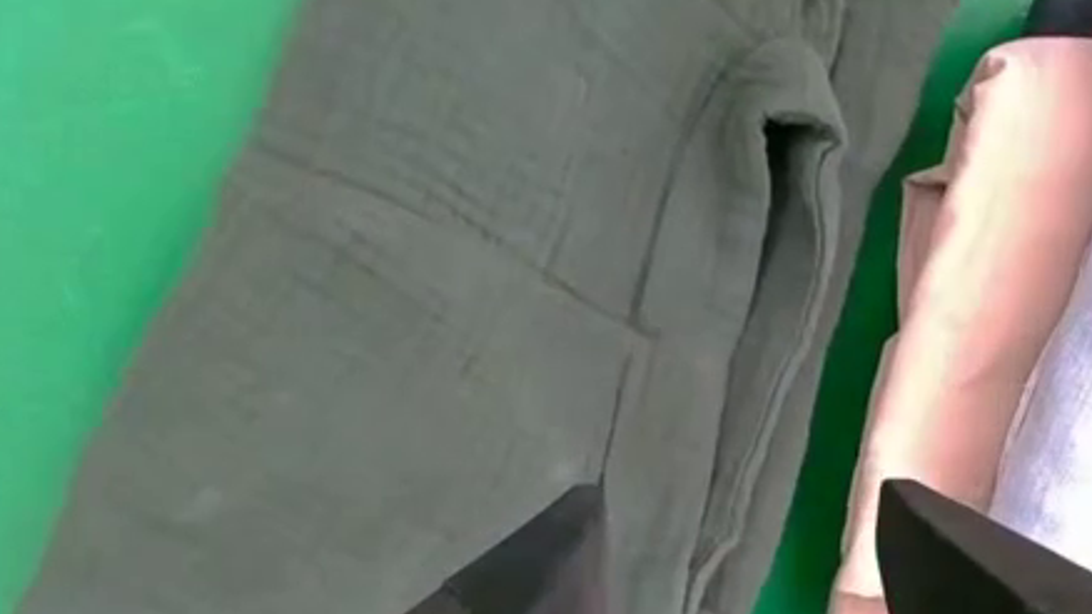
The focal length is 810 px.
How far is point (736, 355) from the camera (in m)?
0.29
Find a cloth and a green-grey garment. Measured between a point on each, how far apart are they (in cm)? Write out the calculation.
Cloth: at (1001, 208), depth ≈ 28.8 cm
Green-grey garment: at (502, 308), depth ≈ 25.9 cm
Gap in the image plane ≈ 17.7 cm
Depth gap = 28.8 − 25.9 = 2.9 cm
Total distance = √(gap in the image plane² + depth gap²) = √(17.7² + 2.9²) = 17.9 cm
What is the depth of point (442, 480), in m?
0.26
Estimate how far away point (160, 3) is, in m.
0.21
